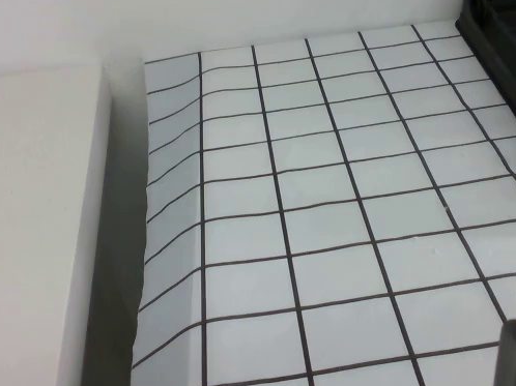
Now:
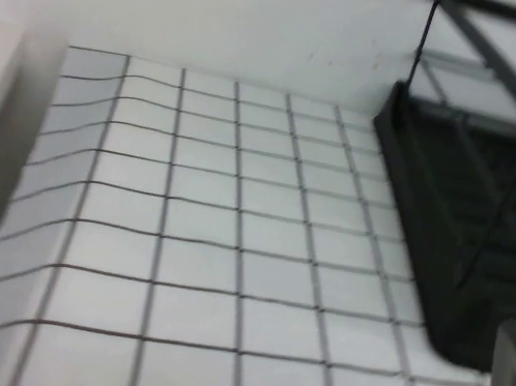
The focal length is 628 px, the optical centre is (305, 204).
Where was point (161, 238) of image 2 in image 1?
[282, 213]
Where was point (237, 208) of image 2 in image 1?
[344, 161]
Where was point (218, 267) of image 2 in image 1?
[345, 222]
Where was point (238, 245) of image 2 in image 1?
[357, 196]
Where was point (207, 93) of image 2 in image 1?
[281, 61]
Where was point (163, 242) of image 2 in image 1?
[285, 216]
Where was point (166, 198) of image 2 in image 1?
[275, 174]
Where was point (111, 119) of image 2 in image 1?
[203, 118]
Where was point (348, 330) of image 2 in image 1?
[495, 241]
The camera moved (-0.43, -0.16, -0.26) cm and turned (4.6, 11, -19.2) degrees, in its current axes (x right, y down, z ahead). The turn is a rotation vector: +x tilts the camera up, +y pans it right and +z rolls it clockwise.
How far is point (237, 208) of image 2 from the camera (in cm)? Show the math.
Match in image 1: (344, 161)
Lens distortion: small
Without the rotation = (344, 161) rotated by (-4.6, -11, 19.2) degrees = (229, 206)
Parallax in x = 229 - 237 = -8 px, too small to triangulate
Depth ≈ 45.3 cm
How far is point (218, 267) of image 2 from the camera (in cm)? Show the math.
Match in image 1: (345, 222)
Lens distortion: small
Without the rotation = (345, 222) rotated by (-4.6, -11, 19.2) degrees = (209, 264)
Parallax in x = 209 - 218 = -9 px, too small to triangulate
Depth ≈ 39.6 cm
